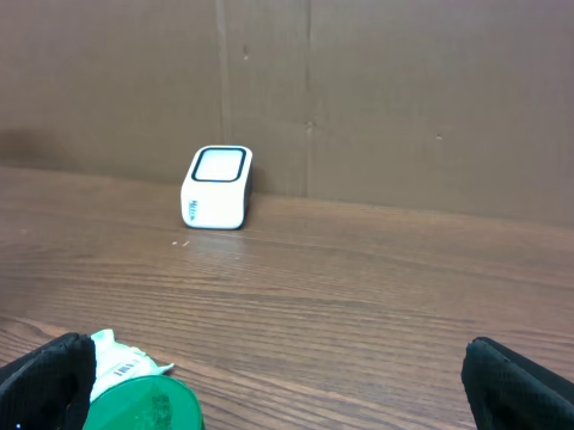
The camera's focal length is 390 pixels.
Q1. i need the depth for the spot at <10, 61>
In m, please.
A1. Approximately 0.74 m.

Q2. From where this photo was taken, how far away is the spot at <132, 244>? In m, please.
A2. I'd estimate 0.51 m.

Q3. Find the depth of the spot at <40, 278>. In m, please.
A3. It's roughly 0.44 m from the lens.

